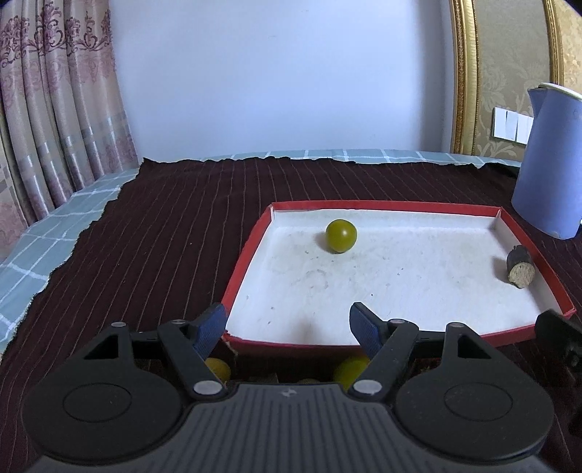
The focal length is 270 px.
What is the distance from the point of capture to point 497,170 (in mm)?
448

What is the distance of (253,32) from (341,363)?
0.893 metres

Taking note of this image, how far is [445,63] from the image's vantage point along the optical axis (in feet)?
1.863

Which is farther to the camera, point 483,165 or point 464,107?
point 464,107

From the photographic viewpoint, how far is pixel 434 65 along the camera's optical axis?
591 millimetres

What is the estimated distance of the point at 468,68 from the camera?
0.484 m

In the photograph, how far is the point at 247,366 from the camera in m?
0.187

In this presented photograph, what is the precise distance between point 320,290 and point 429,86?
750 mm

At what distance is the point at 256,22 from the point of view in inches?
25.00

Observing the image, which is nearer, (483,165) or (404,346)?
(404,346)

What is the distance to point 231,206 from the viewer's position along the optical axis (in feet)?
1.312

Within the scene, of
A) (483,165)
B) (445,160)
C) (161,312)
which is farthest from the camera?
(445,160)

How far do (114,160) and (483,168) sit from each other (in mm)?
1280

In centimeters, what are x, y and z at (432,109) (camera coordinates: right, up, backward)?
(43.7, 40.3, -67.5)

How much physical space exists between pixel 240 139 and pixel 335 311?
80.9 cm

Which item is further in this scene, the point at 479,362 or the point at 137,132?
the point at 137,132

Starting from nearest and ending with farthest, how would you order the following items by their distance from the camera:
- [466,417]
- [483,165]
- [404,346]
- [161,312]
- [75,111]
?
[466,417] < [404,346] < [161,312] < [483,165] < [75,111]

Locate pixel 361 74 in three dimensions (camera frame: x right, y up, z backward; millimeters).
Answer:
(215, 496, -675)

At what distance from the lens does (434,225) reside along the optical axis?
304 millimetres

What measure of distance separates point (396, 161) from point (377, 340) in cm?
50.7

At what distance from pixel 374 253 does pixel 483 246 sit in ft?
0.473

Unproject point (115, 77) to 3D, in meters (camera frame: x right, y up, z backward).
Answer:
(-0.712, 0.676, -0.794)

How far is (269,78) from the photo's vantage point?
0.744 metres
